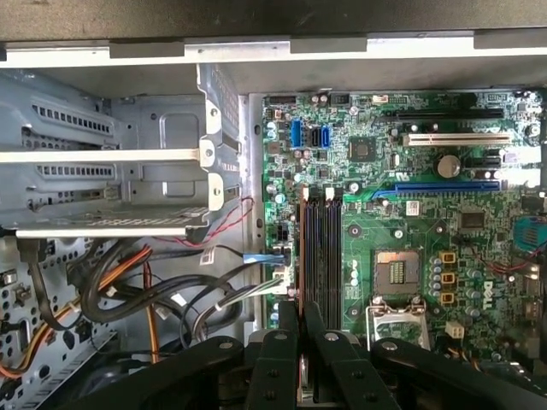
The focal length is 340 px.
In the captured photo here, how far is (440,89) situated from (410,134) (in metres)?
0.05

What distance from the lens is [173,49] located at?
141 millimetres

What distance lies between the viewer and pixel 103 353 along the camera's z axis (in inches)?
11.24

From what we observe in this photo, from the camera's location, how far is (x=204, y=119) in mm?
308

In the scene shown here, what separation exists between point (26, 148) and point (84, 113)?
6.9 cm

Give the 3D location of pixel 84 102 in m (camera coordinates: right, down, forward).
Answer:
(-0.146, -0.082, 0.256)

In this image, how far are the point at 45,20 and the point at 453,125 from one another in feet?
0.94

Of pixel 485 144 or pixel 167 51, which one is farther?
pixel 485 144

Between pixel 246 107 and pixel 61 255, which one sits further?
pixel 246 107

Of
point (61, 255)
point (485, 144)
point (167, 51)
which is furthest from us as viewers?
point (485, 144)

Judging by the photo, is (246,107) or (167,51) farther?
(246,107)

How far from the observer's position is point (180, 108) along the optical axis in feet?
1.01

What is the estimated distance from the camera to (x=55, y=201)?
22.0cm

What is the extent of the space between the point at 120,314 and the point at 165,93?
182mm

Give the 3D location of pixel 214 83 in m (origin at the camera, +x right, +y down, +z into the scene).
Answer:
(-0.031, -0.065, 0.175)

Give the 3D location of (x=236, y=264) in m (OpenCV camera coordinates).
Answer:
(-0.034, 0.051, 0.309)

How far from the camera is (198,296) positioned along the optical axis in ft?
0.89

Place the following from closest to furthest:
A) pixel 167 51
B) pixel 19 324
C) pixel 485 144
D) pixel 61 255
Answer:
pixel 167 51, pixel 19 324, pixel 61 255, pixel 485 144

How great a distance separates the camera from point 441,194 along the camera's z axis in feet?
0.97

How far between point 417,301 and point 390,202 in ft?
0.30

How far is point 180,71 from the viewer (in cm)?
22.6

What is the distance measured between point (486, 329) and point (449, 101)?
0.21 meters

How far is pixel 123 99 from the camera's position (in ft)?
1.00
